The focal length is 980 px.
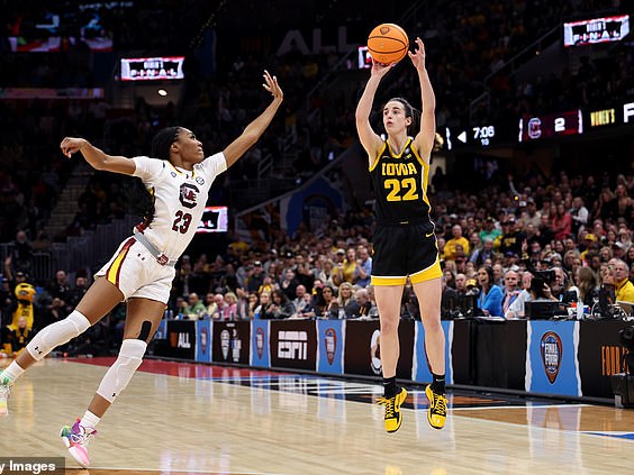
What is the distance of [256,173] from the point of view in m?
32.6

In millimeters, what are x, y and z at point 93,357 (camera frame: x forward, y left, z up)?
(23296, 5288, -2851)

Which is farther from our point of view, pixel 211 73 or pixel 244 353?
pixel 211 73

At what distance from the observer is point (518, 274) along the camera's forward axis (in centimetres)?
1396

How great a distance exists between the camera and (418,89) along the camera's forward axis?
2926cm

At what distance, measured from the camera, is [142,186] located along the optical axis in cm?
693

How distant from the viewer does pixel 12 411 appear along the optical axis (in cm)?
1034

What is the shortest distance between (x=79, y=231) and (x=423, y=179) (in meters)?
24.6

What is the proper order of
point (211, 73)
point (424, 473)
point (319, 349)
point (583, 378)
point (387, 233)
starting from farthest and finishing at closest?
point (211, 73) → point (319, 349) → point (583, 378) → point (387, 233) → point (424, 473)

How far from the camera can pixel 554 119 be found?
2327 centimetres

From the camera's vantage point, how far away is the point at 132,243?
270 inches

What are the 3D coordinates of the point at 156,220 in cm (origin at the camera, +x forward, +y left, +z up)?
(686, 112, 12)

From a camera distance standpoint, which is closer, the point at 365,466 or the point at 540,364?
the point at 365,466

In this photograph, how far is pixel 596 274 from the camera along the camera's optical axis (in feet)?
46.5

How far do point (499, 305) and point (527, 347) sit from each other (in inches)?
68.8

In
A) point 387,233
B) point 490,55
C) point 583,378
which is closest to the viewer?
point 387,233

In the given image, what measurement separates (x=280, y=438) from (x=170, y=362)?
13.8m

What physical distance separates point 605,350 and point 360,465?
5.18m

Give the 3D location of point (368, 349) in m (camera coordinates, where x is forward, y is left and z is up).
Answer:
(14.84, -0.77, -1.69)

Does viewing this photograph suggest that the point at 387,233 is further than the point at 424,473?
Yes

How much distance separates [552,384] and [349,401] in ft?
7.89

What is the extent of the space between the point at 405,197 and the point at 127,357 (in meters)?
2.43

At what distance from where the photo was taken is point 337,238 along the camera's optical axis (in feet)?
82.2
